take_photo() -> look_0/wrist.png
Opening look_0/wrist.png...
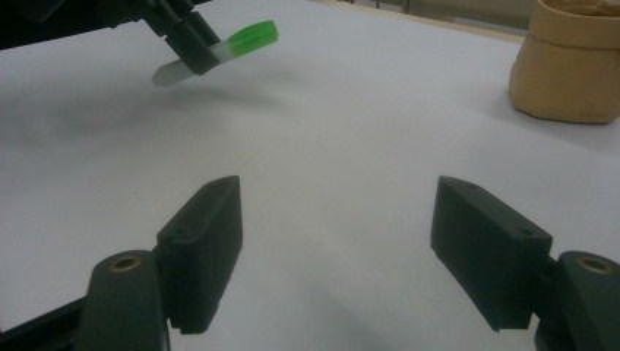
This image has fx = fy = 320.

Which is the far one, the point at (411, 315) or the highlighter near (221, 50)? highlighter near (221, 50)
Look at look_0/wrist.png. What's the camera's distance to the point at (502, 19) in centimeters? 140.5
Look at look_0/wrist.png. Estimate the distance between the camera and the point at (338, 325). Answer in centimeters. 14.3
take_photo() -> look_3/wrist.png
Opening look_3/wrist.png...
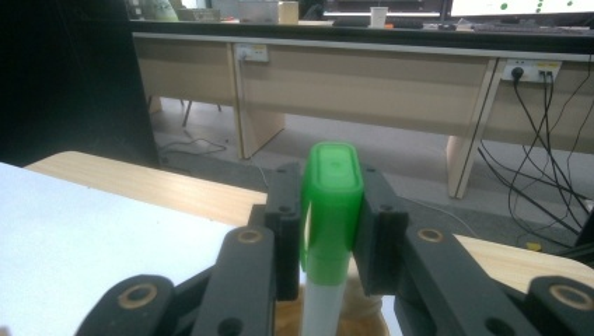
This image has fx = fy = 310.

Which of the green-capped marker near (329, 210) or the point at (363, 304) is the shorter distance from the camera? green-capped marker near (329, 210)
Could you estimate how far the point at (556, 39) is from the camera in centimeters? 80.6
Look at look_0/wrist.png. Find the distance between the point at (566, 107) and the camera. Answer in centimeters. 23.9
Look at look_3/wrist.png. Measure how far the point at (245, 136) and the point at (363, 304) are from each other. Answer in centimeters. 167.9
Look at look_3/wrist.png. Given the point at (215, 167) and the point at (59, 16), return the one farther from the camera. point at (215, 167)
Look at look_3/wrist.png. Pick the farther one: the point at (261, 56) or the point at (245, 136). point at (245, 136)
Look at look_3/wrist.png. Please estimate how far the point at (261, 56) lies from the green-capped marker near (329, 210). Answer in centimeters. 152.3
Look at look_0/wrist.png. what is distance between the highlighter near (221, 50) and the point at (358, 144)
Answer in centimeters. 14.1
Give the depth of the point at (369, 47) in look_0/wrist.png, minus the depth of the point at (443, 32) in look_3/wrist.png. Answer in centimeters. -46.1
